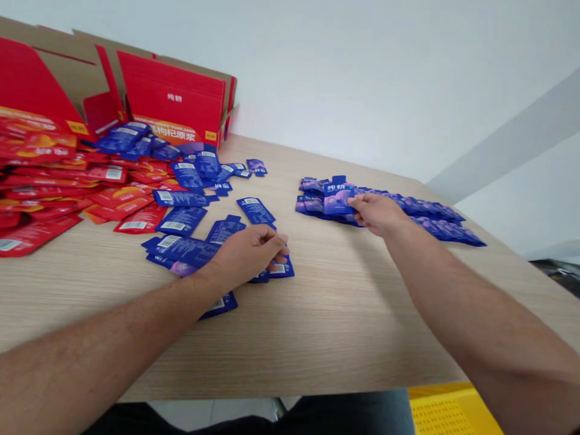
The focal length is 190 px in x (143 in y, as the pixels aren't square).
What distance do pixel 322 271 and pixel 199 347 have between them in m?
0.243

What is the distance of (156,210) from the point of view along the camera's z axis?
1.169 ft

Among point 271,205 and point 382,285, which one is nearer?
point 382,285

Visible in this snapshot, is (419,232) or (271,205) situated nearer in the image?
(419,232)

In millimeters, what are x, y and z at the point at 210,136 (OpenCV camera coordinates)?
(-229, -307, 517)

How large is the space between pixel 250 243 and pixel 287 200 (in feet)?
1.087

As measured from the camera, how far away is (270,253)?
24.5 cm

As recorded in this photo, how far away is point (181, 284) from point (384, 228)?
328 millimetres

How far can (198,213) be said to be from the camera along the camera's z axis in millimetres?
389

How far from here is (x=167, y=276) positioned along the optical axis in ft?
0.871

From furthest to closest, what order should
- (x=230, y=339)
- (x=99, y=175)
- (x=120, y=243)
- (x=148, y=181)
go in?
1. (x=148, y=181)
2. (x=99, y=175)
3. (x=120, y=243)
4. (x=230, y=339)

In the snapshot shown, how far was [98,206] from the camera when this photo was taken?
305mm

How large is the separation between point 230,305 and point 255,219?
9.14 inches

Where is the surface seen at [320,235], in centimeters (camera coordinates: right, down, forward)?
(7.3, 5.9, 47.0)

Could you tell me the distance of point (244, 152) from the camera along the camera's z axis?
0.795m

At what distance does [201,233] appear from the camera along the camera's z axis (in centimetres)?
35.5

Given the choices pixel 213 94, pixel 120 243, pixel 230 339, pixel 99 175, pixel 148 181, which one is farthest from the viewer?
pixel 213 94

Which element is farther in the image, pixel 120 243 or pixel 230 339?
pixel 120 243

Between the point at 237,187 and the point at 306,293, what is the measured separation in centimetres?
39.2

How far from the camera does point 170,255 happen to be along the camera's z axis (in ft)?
0.930

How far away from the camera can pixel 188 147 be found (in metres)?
0.529

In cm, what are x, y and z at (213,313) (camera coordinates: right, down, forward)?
(-10.4, 17.2, 24.4)

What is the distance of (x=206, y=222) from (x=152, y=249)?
0.119 metres
